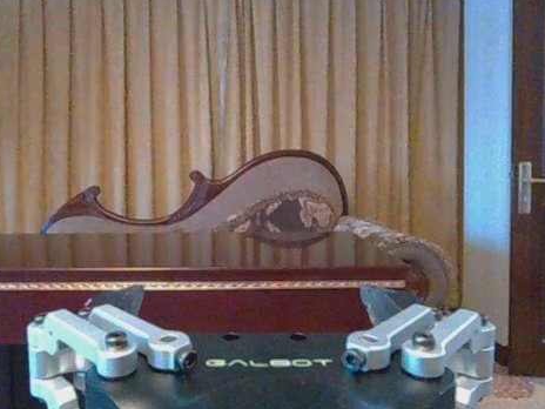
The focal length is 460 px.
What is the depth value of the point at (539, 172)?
2.19 meters
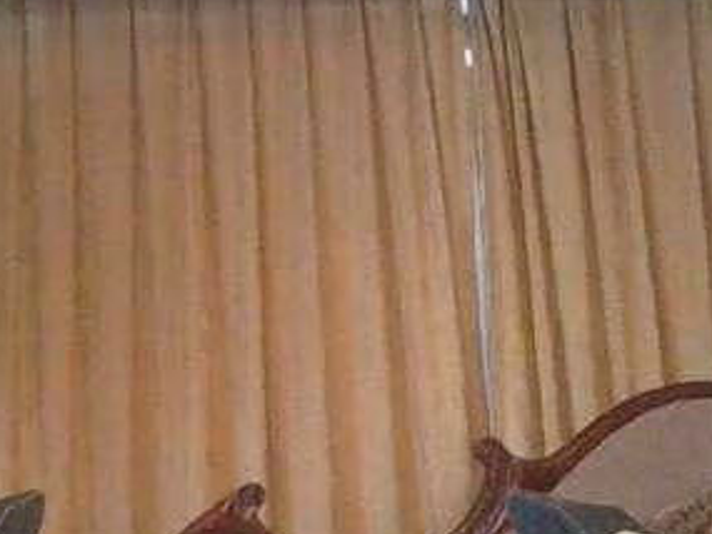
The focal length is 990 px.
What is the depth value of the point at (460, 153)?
2.97 meters
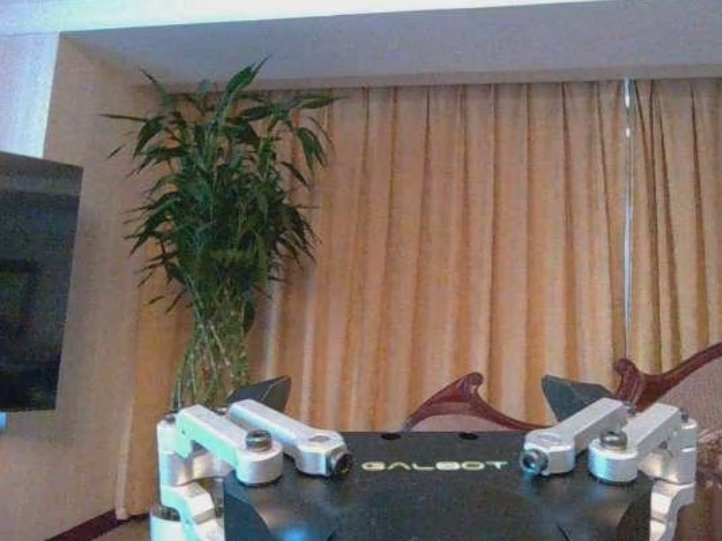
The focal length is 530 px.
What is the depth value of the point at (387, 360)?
2.67 meters
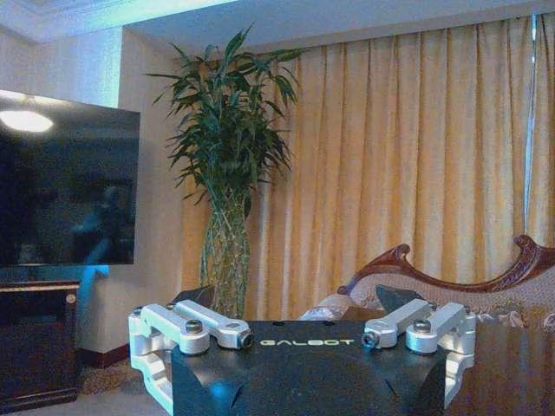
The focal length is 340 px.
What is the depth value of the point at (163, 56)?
2.65 meters
